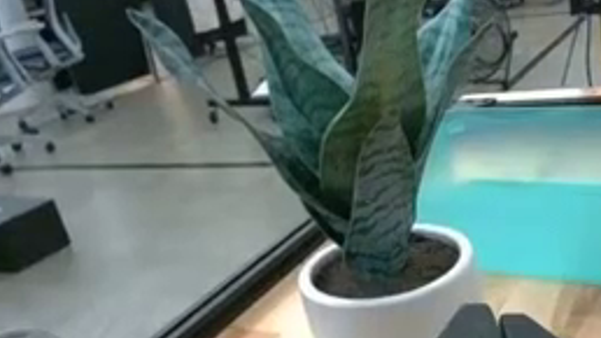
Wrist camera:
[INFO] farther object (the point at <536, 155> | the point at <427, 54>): the point at <536, 155>
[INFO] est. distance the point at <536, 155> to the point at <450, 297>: 178 mm
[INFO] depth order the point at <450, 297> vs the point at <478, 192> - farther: the point at <478, 192>
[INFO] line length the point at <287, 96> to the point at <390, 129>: 61 mm
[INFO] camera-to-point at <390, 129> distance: 367 mm
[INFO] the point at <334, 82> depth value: 390 mm
